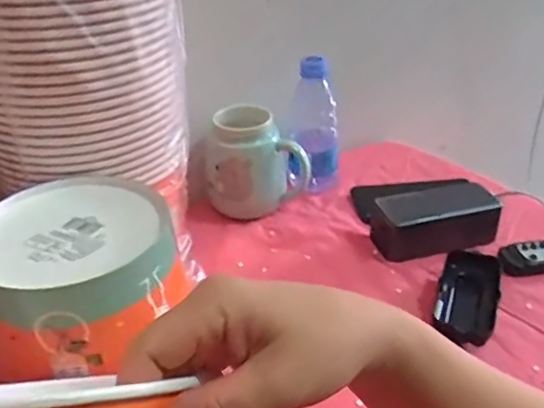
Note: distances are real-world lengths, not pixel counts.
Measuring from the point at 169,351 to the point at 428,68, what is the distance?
35.98 inches

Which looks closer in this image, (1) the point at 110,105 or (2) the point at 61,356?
(2) the point at 61,356

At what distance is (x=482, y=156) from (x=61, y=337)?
2.938ft

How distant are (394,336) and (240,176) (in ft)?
1.317

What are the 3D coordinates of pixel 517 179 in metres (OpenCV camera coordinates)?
(0.451, -0.044, 1.043)

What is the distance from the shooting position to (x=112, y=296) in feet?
1.150

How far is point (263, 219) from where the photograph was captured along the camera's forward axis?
652 mm

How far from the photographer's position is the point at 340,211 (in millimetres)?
677

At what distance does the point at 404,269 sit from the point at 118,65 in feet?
1.125

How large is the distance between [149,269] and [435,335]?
179 mm

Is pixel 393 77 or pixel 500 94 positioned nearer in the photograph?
pixel 500 94

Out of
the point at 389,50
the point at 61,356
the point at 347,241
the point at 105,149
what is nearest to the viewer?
the point at 61,356

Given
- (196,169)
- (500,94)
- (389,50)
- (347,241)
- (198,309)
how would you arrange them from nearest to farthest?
1. (198,309)
2. (347,241)
3. (196,169)
4. (500,94)
5. (389,50)

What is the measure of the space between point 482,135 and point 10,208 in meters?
0.841

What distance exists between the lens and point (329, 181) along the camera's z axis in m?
0.721

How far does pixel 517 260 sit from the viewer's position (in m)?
0.575

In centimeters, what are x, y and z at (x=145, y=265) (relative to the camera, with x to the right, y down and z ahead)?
(-8.0, 3.8, 36.2)

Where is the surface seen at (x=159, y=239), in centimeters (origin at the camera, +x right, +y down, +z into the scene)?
(-7.4, 2.3, 37.8)

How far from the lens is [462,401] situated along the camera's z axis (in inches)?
10.88

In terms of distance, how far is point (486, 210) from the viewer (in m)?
0.602

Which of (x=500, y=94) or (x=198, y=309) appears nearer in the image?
(x=198, y=309)

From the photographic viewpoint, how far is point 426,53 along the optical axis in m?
1.015

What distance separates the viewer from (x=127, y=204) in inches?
16.41
